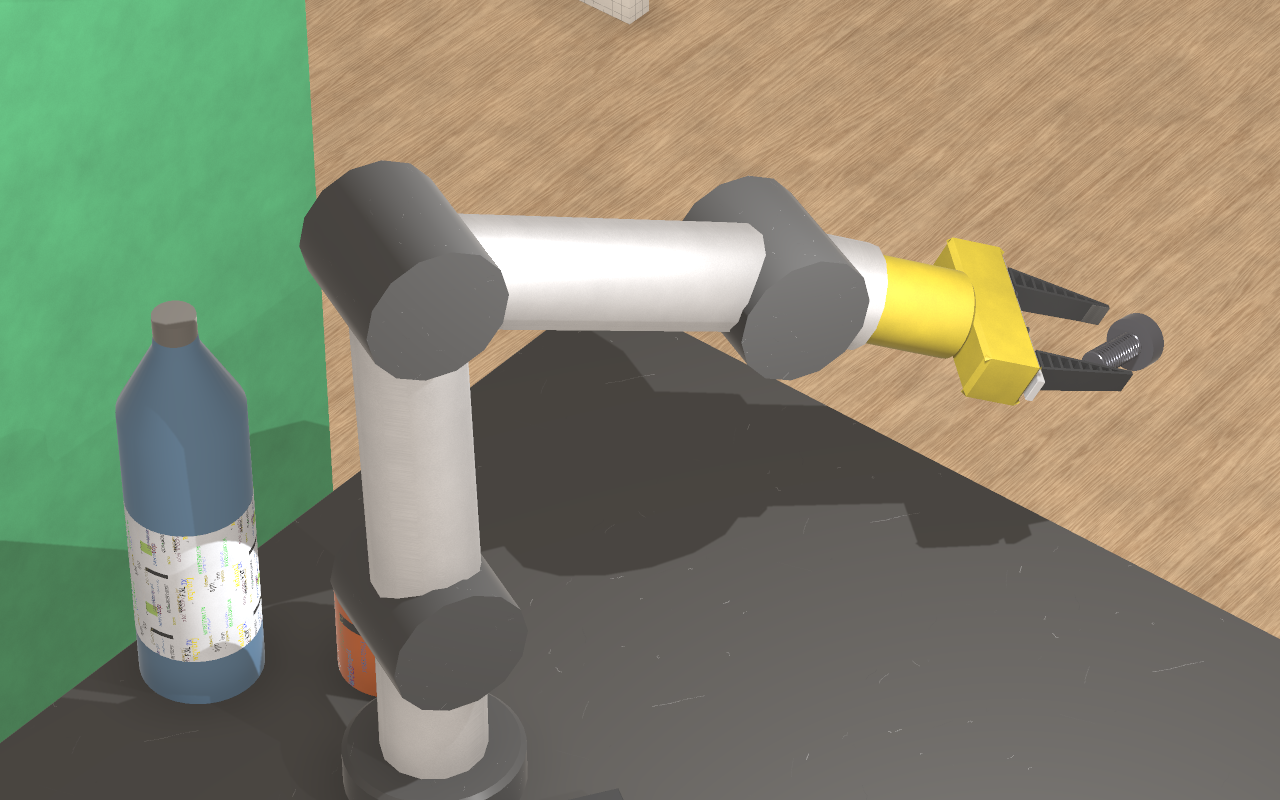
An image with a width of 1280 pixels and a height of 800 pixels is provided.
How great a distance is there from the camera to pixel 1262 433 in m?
4.699

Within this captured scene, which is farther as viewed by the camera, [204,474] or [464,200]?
[464,200]

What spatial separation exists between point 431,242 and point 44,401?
2.790 ft

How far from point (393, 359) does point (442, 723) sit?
0.337m

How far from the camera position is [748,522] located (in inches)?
136.13

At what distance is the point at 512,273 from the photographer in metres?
2.984

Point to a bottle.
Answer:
(190, 517)

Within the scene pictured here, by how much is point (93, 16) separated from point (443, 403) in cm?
67.1

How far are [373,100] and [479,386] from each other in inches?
62.45

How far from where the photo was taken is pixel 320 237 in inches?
116.53

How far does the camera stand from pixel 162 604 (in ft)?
10.693

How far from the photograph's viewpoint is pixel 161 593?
3.253 meters

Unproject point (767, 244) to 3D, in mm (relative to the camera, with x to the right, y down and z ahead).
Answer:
(84, -102, 3151)

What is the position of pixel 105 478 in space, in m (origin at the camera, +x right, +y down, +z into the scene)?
(-0.424, 0.062, 3.798)

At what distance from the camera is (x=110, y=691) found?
3.323 metres

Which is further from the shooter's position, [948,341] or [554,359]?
[554,359]

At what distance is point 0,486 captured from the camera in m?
3.692

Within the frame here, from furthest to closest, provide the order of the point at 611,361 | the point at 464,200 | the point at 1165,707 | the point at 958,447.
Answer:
the point at 464,200 → the point at 958,447 → the point at 611,361 → the point at 1165,707
